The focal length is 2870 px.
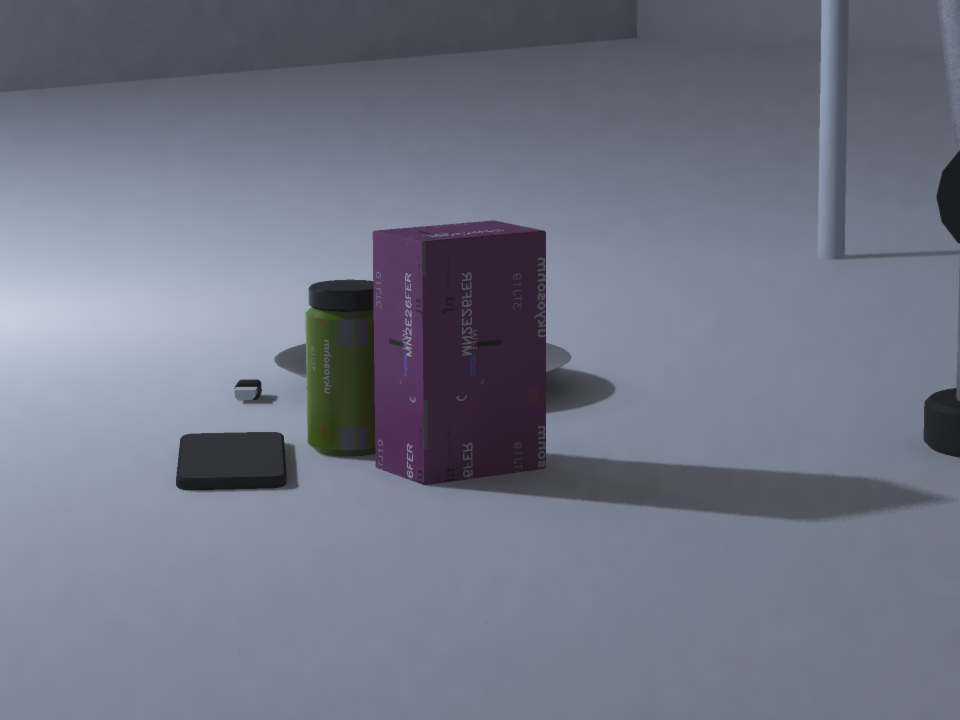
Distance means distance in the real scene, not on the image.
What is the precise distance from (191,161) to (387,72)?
1.565m

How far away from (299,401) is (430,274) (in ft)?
1.143

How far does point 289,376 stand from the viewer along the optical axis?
92.43 inches

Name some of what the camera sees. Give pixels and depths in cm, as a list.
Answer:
- plug [248,389]: 223.5 cm
- phone [231,461]: 198.6 cm

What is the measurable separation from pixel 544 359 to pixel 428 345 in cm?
9.5

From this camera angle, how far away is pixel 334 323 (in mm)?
2017

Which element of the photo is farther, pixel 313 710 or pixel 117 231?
pixel 117 231

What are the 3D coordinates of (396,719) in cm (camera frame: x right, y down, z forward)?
(-4.1, 17.8, 142.6)

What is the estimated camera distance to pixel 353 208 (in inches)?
135.05

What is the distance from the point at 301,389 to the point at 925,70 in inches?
132.27

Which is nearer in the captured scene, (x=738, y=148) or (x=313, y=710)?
(x=313, y=710)

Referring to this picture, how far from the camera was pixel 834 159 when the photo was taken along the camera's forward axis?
296.9 cm

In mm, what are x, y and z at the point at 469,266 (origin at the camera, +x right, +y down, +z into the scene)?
(-7, -63, 1938)

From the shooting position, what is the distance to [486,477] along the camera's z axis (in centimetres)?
196.9

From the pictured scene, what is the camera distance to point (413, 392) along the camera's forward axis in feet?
6.382

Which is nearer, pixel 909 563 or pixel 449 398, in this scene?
pixel 909 563

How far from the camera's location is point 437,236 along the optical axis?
1.940 m

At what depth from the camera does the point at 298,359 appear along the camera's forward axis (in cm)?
231.8
